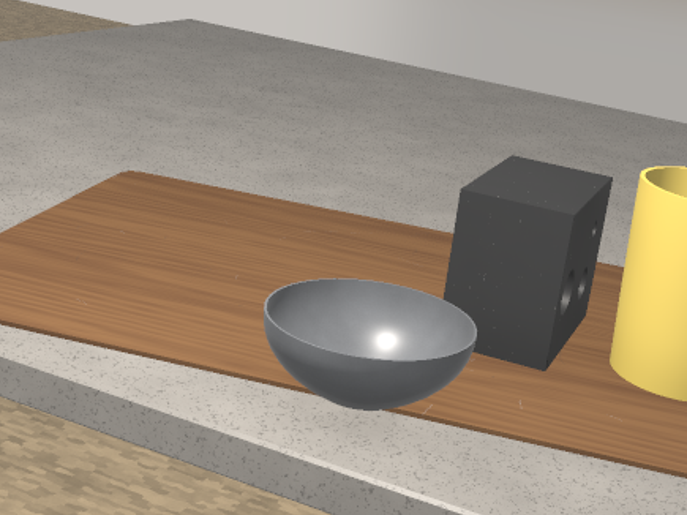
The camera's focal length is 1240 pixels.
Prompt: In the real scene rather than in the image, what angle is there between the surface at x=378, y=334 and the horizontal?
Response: 47 degrees.

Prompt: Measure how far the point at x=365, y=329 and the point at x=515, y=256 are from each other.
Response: 3.9 inches.

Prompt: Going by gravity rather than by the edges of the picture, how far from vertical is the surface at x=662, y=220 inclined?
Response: 1 degree.

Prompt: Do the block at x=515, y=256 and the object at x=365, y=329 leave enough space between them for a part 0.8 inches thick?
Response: Yes.

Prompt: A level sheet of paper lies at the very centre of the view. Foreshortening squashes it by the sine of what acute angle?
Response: 19 degrees.

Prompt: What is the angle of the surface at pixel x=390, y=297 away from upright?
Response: 9 degrees.

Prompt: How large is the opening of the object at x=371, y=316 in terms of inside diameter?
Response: 4.5 inches.

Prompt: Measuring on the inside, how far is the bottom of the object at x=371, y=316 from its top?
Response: 1.7 inches.

